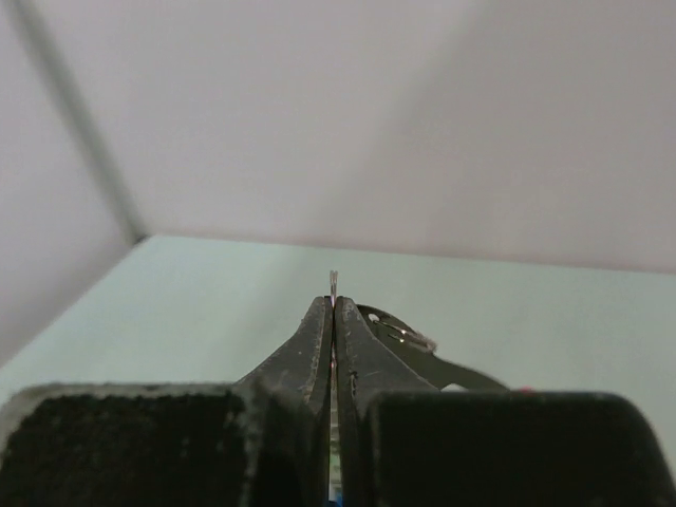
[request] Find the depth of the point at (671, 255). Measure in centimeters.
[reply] 62 centimeters
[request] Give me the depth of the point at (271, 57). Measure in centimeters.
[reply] 66 centimeters
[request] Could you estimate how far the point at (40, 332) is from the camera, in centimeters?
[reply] 77 centimeters
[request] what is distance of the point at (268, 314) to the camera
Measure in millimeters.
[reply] 710 millimeters
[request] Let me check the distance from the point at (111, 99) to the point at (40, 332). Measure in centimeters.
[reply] 43 centimeters
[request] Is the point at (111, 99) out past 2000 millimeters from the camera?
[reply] no
